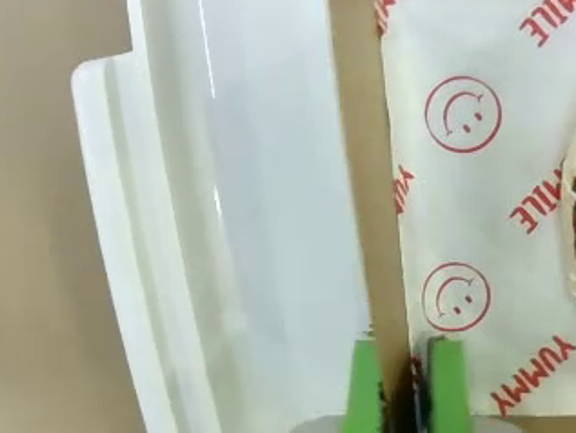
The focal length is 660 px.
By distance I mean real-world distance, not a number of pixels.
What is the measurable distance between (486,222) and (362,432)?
61mm

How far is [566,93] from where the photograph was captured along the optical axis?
5.46 inches

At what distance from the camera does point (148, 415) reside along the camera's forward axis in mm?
159

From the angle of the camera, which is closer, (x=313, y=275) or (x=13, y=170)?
(x=313, y=275)

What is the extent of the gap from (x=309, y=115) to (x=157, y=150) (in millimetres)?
36

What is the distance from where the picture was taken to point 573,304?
0.488 ft

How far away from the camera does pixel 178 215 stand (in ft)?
0.495

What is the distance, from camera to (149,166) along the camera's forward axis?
5.86 inches

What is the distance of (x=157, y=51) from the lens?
0.477 ft

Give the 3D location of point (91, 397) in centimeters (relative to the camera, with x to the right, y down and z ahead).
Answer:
(-6.2, 5.5, 19.4)

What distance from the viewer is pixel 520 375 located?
6.11 inches

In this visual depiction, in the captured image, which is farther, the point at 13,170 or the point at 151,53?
the point at 13,170

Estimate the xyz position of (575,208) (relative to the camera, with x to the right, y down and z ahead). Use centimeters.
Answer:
(5.7, -0.1, 12.2)

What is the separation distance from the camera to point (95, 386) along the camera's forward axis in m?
0.192

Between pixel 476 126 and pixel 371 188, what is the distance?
0.095ft

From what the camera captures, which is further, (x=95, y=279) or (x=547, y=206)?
(x=95, y=279)

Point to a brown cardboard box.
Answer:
(364, 206)

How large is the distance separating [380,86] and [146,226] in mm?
63
